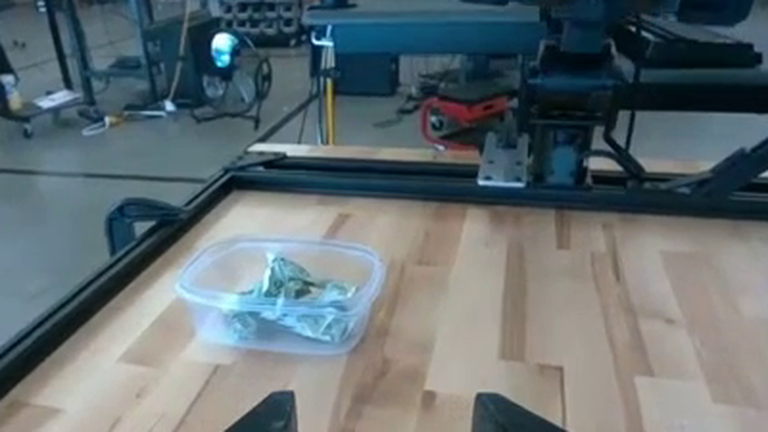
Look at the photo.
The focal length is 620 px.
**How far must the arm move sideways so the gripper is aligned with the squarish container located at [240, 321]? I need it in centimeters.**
Something like 7.4 centimeters left.

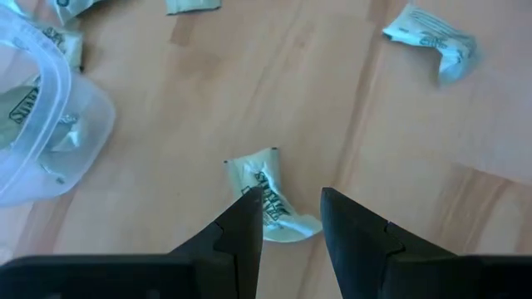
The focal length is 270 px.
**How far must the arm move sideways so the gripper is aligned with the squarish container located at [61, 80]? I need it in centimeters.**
Something like 9.6 centimeters left.

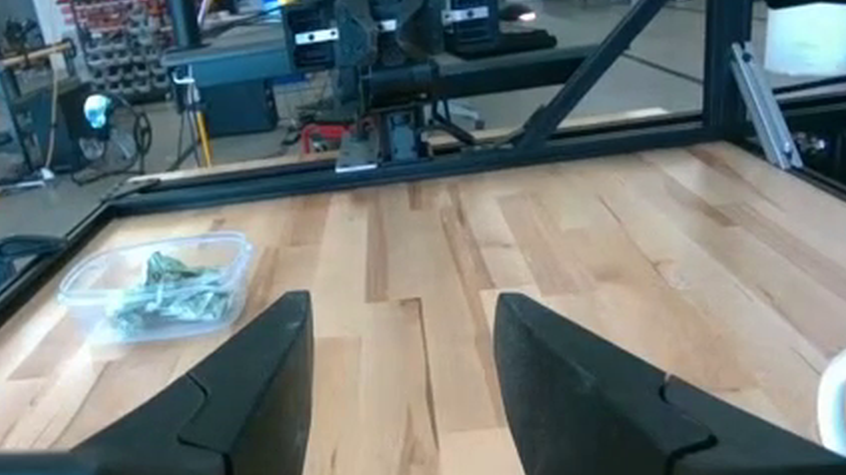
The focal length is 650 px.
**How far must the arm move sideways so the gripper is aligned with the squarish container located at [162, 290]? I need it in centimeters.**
Something like 14.4 centimeters left.

